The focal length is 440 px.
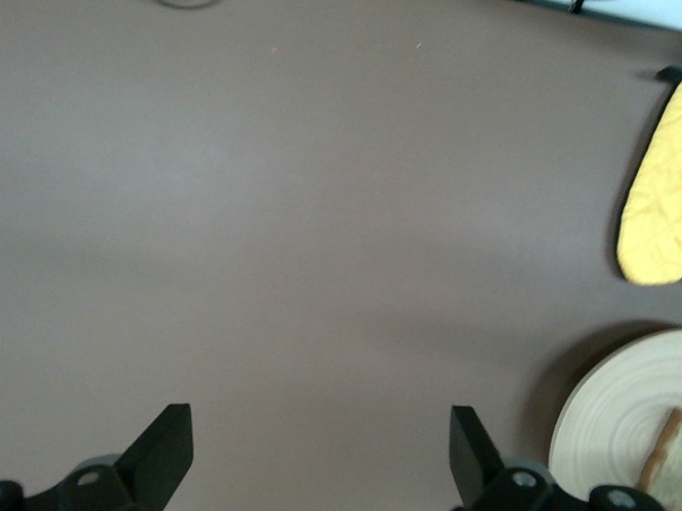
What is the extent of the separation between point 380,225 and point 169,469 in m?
0.386

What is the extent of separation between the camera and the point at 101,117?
478 millimetres

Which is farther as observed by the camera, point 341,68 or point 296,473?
point 296,473

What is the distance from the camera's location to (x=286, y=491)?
52.1 cm

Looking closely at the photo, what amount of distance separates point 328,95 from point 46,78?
30.1cm

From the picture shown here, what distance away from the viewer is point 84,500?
9.6cm

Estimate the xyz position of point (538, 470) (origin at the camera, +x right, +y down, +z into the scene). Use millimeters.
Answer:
(49, 53, 105)

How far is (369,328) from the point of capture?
0.503 meters

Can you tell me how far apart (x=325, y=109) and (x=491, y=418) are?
1.339 ft

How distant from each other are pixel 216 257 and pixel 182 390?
0.162 meters

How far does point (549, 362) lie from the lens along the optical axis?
1.677 ft

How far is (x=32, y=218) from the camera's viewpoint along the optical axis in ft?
1.599

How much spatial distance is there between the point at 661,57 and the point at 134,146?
1.920 feet

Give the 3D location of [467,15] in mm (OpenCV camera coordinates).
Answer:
(136, -258, 471)

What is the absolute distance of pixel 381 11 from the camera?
0.470 meters

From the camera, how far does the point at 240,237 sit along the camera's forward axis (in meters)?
0.491

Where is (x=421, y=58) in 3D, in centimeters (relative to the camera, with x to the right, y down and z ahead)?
(8.7, -21.3, 47.5)

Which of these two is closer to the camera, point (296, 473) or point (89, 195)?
point (89, 195)

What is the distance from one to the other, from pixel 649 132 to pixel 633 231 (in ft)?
0.370

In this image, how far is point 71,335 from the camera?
0.500 m
